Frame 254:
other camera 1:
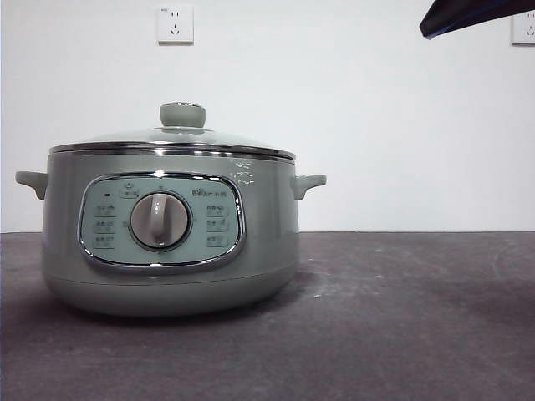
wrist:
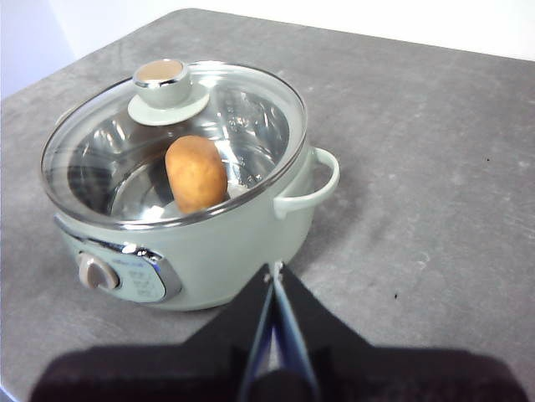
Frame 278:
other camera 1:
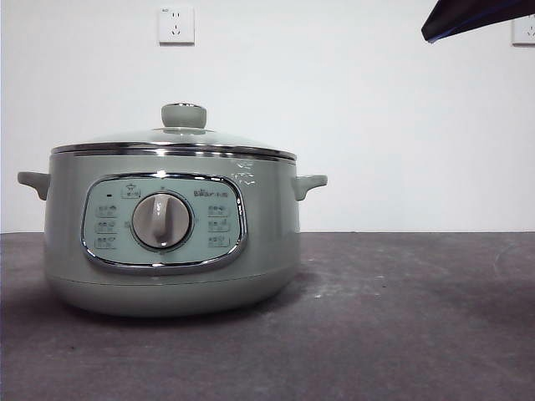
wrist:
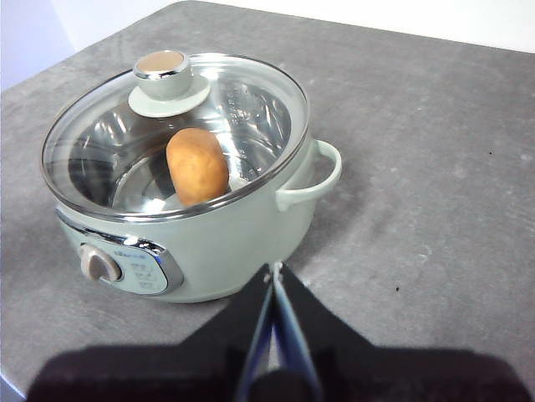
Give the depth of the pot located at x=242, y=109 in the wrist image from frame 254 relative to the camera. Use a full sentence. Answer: The camera is 0.405 m from the pot located at x=242, y=109 in the wrist image from frame 254.
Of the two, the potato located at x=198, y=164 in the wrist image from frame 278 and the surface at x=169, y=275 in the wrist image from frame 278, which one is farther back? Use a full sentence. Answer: The potato located at x=198, y=164 in the wrist image from frame 278 sits farther back.
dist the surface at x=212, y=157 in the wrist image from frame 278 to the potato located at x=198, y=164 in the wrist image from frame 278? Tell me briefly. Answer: approx 0.016 m
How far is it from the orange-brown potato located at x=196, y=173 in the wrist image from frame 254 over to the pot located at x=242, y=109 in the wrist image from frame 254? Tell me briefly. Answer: Straight line: 0.100 m.
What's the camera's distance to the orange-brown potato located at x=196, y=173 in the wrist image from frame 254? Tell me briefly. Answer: About 0.348 m.
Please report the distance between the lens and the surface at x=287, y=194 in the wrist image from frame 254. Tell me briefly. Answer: Somewhere near 0.301 m.
